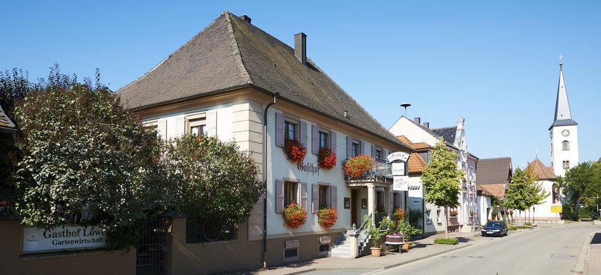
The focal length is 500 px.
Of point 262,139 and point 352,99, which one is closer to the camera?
point 262,139

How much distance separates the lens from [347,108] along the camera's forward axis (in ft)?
91.0

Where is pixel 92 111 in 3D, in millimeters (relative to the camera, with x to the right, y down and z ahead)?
(-4946, -621, 11812)

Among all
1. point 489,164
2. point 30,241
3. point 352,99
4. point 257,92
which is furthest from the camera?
point 489,164

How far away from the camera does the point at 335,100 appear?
91.3 ft

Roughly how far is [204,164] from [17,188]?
549cm

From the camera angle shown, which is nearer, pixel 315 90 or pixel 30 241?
pixel 30 241

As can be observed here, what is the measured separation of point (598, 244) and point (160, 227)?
88.2 ft

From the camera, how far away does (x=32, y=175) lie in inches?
417

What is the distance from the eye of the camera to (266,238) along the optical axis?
714 inches

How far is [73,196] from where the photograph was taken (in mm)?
10711

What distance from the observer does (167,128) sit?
19.9 m

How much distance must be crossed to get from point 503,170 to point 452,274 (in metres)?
57.3

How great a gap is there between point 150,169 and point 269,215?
22.2 ft

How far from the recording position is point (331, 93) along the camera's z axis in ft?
94.0

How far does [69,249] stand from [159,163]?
315 centimetres

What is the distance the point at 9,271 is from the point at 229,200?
20.9ft

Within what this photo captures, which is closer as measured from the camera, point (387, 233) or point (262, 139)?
point (262, 139)

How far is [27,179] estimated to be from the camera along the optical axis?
35.4 feet

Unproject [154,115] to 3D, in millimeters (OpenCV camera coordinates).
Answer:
(-5985, -901, 20422)

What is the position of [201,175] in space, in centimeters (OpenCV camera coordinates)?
(-296, 114, 1480)

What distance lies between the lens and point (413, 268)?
18766 millimetres

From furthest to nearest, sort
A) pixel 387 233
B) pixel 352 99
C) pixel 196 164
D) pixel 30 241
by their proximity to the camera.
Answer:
pixel 352 99 → pixel 387 233 → pixel 196 164 → pixel 30 241
